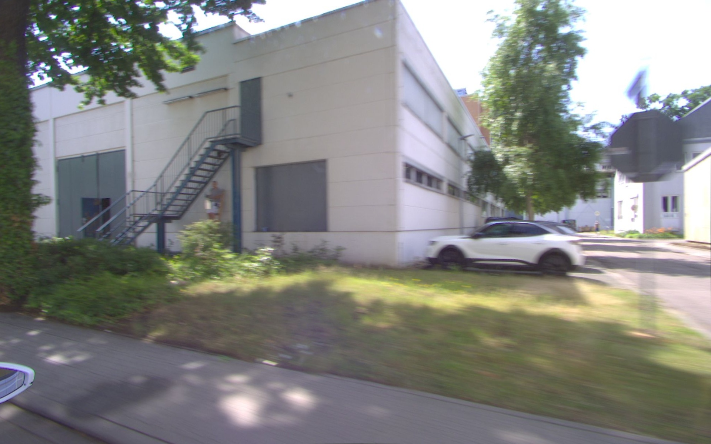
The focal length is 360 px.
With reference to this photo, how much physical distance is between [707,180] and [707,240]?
11.0 ft

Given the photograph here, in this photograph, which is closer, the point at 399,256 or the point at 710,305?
the point at 710,305

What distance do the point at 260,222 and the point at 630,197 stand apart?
39.9m

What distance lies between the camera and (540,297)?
6.52m

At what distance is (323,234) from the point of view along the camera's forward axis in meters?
11.9

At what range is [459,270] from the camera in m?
9.51

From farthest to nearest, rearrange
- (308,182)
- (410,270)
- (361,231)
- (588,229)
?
(588,229) > (308,182) > (361,231) > (410,270)

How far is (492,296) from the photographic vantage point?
6.67m

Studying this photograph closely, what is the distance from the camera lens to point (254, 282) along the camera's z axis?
7740 millimetres

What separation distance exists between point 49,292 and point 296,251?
595 cm

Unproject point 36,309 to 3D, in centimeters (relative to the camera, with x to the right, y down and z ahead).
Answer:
(-542, 133, 617)

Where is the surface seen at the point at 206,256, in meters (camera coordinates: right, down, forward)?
(-3.94, 0.71, 9.56)

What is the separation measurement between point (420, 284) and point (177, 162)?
39.7ft

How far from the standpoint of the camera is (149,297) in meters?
6.15

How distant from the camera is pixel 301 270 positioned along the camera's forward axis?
9212 mm

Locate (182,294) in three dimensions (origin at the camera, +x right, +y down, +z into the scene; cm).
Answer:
(-316, 114, 659)

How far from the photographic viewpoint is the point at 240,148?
12553 mm

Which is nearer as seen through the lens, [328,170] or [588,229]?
[328,170]

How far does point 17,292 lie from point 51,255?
5.02 ft

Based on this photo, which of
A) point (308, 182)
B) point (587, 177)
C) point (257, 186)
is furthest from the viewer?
point (587, 177)

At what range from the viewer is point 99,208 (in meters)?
17.3

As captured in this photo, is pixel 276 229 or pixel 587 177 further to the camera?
pixel 587 177

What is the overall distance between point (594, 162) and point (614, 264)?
13.4 ft
